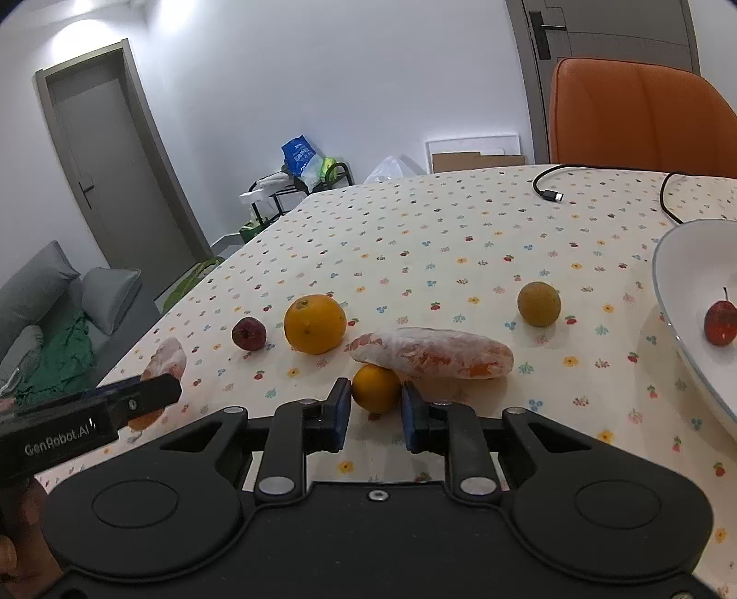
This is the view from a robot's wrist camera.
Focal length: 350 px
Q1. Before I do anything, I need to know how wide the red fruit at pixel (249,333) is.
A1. 1.0in

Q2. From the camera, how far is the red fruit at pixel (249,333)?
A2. 9.0in

